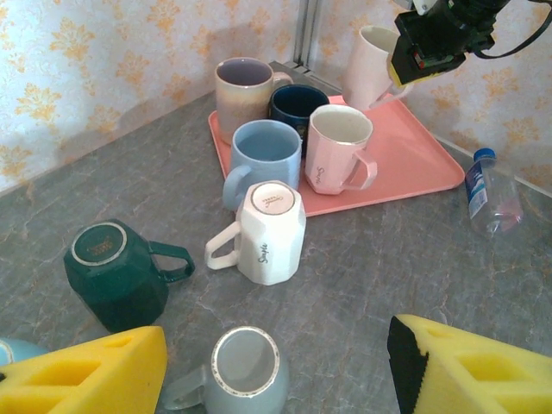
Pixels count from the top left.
Question: How far does the dark green mug at [114, 272] sit to either side of the jaws?
Answer: In the left-right direction, the dark green mug at [114, 272] is displaced from the claw by 5.6 inches to the left.

Question: Is the grey mug at [244, 377] left or right of the gripper, and by how much?
Answer: Centering the tool tip on the grey mug at [244, 377] calls for a sideways translation of 0.9 inches to the left.

Question: Question for the scene: gripper goes 3 inches ahead in its facing direction — is the grey mug at [244, 377] still beyond it? Write 1 for yes and 0 for no.
Answer: 1

Question: Measure the gap from the fingertips to the white mug at [267, 230].
Answer: The white mug at [267, 230] lies roughly 9.8 inches from the fingertips.

Question: What is the forward (approach-axis) distance from the jaw tips to the dark green mug at [114, 272]?
Answer: Projected onto the approach axis, the distance from the fingertips to the dark green mug at [114, 272] comes to 6.7 inches.

